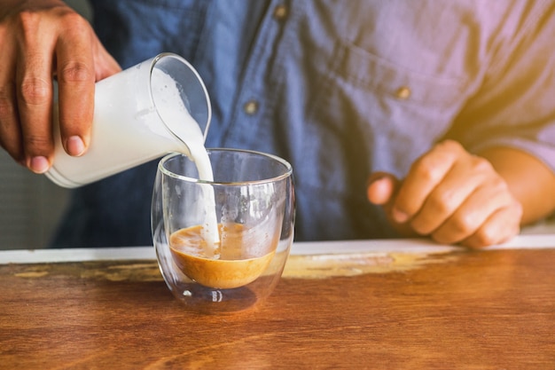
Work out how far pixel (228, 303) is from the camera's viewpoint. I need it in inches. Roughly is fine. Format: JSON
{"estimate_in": 23}
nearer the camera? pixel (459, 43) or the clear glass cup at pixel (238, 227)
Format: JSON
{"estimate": "clear glass cup at pixel (238, 227)"}
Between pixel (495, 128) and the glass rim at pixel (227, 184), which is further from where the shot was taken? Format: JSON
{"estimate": "pixel (495, 128)"}
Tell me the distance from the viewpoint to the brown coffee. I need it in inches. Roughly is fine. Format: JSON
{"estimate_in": 22}
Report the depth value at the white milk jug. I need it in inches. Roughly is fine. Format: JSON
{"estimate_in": 23}
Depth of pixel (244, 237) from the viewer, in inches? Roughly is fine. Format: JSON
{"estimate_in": 22}
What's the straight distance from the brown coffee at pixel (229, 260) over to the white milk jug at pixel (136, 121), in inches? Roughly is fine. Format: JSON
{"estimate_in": 4}
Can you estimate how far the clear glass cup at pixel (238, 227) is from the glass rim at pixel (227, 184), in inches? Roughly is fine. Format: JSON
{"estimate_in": 1}
